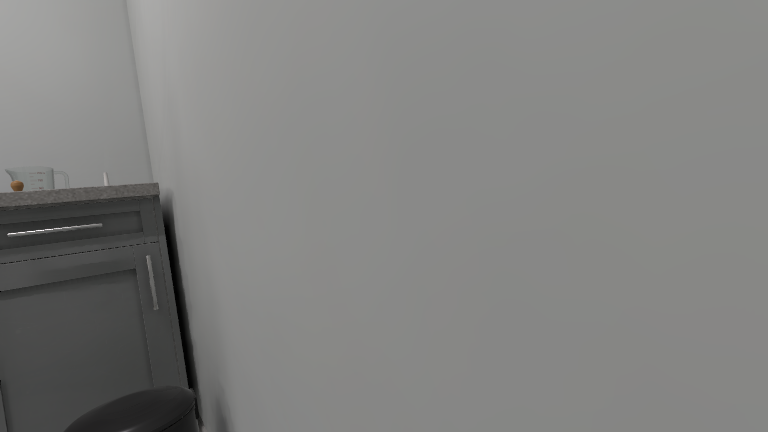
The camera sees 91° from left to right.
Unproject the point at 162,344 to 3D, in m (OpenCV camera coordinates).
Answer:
(-0.701, 0.407, 1.199)

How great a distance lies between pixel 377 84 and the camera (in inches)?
9.05

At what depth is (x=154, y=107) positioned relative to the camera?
1.295 metres

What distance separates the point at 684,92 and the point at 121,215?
4.568 feet

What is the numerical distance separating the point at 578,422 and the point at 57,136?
2025 millimetres

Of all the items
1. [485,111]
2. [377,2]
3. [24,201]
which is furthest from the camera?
[24,201]

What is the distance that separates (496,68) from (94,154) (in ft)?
6.371

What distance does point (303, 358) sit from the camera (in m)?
0.397

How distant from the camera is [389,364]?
0.849 feet

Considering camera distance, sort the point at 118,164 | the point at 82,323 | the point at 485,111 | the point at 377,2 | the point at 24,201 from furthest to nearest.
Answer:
1. the point at 118,164
2. the point at 82,323
3. the point at 24,201
4. the point at 377,2
5. the point at 485,111

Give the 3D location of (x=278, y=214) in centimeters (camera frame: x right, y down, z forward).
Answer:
(-11.3, -0.2, 40.4)

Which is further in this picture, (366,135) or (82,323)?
(82,323)

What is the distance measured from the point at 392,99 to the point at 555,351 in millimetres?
153

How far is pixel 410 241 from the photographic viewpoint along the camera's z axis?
22.3 cm

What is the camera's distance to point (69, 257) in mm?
1089

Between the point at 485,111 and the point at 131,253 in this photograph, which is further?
the point at 131,253

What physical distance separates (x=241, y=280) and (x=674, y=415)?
0.554 meters

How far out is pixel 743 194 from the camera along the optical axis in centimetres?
10.1

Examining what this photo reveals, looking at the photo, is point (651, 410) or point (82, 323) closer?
point (651, 410)

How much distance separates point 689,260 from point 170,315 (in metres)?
1.395

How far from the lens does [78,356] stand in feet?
3.574

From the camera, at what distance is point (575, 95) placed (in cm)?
13.4

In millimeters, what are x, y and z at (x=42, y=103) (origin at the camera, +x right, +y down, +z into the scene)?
(-1377, -454, 1528)
